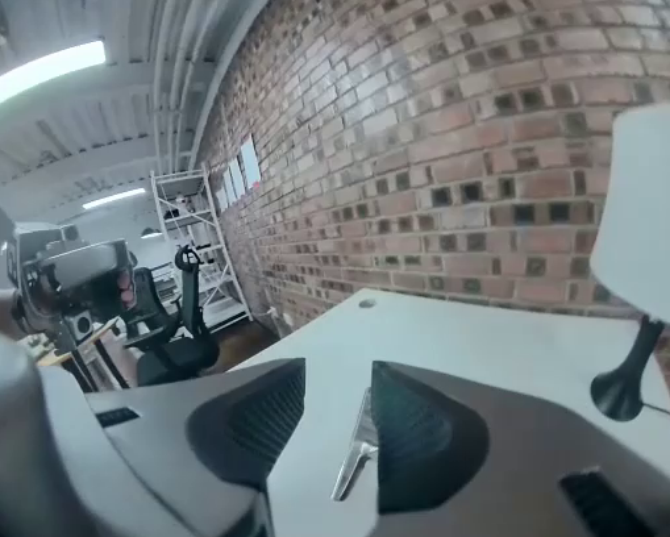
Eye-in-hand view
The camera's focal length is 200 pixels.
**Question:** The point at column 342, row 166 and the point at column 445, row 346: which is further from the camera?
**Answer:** the point at column 342, row 166

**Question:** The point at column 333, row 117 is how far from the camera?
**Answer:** 55.4 cm

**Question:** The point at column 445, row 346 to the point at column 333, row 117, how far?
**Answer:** 72.2 cm

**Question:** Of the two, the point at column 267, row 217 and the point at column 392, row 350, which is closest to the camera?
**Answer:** the point at column 392, row 350

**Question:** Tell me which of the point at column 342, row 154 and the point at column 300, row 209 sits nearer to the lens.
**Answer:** the point at column 342, row 154

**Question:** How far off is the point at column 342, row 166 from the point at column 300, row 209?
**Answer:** 31.4 cm

